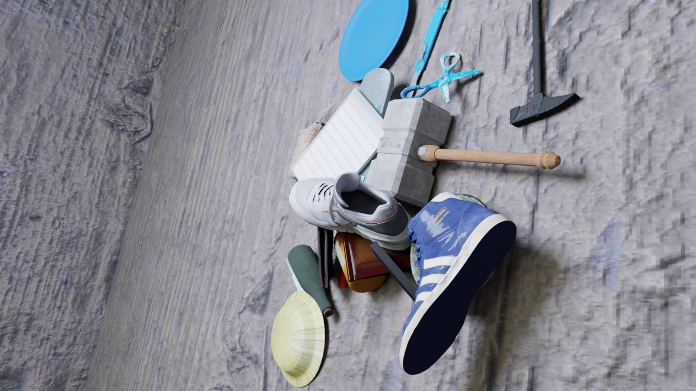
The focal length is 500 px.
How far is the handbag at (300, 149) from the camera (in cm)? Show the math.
Opposite edges: (319, 121), (289, 176)
Actual span ≈ 13.9 cm
Span in the image = √((319 − 289)² + (176 − 121)²) = 63 px
Depth = focal length × actual span ÷ span in the image = 500 × 13.9 ÷ 63 = 110.3 cm
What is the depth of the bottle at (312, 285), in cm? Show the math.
Opposite edges: (298, 245), (324, 316)
Actual span ≈ 14.9 cm
Span in the image = √((324 − 298)² + (316 − 245)²) = 76 px
Depth = focal length × actual span ÷ span in the image = 500 × 14.9 ÷ 76 = 98.0 cm
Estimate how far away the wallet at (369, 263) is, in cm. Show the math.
Opposite edges: (335, 251), (409, 248)
Actual span ≈ 12.0 cm
Span in the image = √((409 − 335)² + (251 − 248)²) = 74 px
Depth = focal length × actual span ÷ span in the image = 500 × 12.0 ÷ 74 = 81.1 cm
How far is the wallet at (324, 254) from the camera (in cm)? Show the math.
Opposite edges: (325, 229), (325, 289)
Actual span ≈ 11.1 cm
Span in the image = 289 − 229 = 60 px
Depth = focal length × actual span ÷ span in the image = 500 × 11.1 ÷ 60 = 92.5 cm
